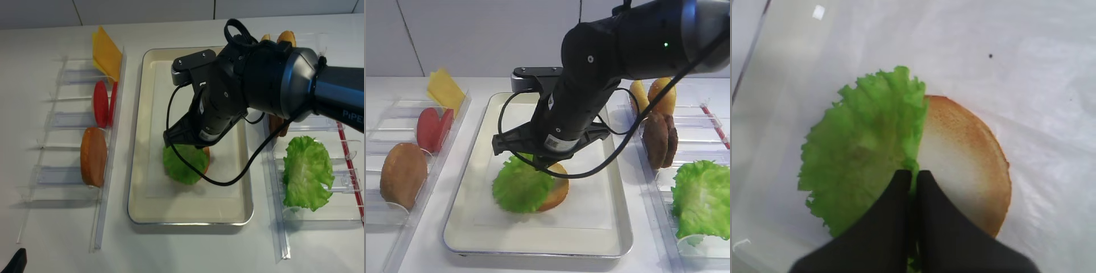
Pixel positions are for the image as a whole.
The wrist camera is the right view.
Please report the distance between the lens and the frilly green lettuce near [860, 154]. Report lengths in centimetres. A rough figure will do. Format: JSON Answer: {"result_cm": 15}
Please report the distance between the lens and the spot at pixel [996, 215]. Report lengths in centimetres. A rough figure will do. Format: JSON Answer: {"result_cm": 15}
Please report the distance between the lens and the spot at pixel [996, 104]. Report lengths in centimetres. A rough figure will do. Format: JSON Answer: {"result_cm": 16}
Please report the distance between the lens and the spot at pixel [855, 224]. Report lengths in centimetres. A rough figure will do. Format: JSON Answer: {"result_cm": 8}
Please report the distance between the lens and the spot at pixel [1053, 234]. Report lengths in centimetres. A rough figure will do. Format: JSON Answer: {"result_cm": 16}
